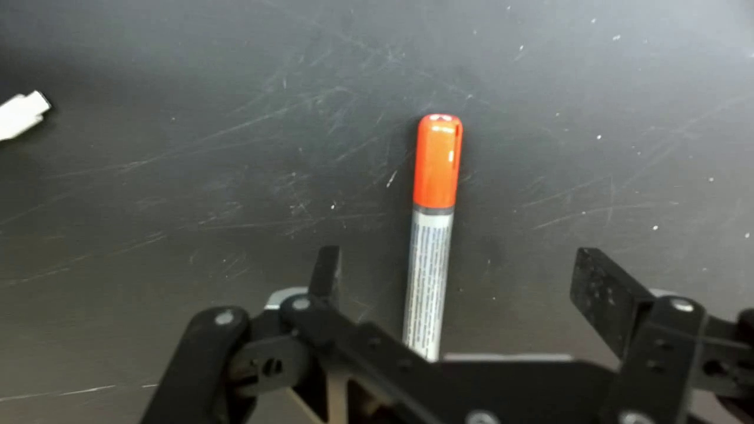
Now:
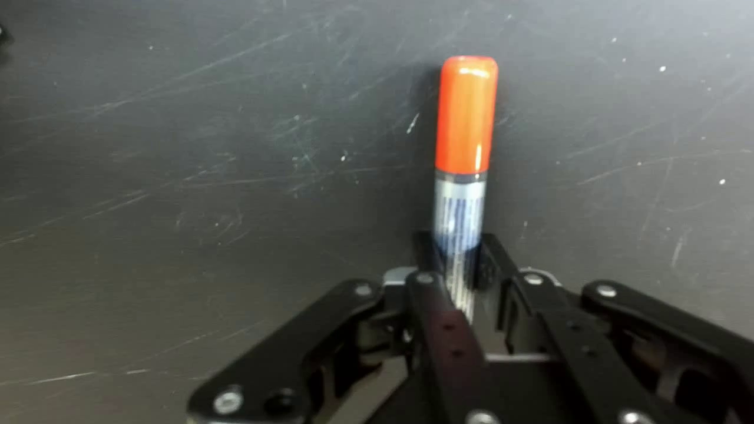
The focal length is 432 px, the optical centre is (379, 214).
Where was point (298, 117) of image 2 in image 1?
[294, 173]
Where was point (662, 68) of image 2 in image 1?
[598, 136]
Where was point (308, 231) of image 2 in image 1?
[303, 266]
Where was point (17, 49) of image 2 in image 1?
[62, 119]
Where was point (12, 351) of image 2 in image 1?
[43, 367]
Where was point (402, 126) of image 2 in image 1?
[382, 182]
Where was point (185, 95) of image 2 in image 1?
[200, 156]
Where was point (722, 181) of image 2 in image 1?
[655, 227]
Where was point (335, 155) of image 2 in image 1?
[326, 204]
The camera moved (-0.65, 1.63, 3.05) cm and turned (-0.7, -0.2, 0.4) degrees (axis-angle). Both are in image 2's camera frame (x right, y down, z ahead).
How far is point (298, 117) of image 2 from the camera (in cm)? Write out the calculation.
Same point in image 1: (294, 173)
Lens distortion: small
Corrected for the turn = (294, 173) rotated by (0.7, 0.2, -0.4) degrees = (295, 168)
Disparity in y = 168 - 117 = 51 px
Pixels from centre = 168 - 214 = -46 px
Depth = (focal length * move down - pixels from centre * move ahead) / disparity = (432 * 1.63 - (-46) * 3.05) / 51 = (704.16 - (-140.3)) / 51 = 844.46 / 51 = 16.6 cm
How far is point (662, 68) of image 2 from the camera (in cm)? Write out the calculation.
Same point in image 1: (598, 136)
Lens distortion: small
Corrected for the turn = (598, 136) rotated by (0.7, 0.2, -0.4) degrees = (600, 129)
Disparity in x = 600 - 662 = -62 px
Pixels from centre = 600 - 379 = 221 px
Depth = (focal length * move right - pixels from centre * move ahead) / disparity = (432 * (-0.65) - 221 * 3.05) / (-62) = (-280.8 - 674.05) / (-62) = -954.85 / (-62) = 15.4 cm
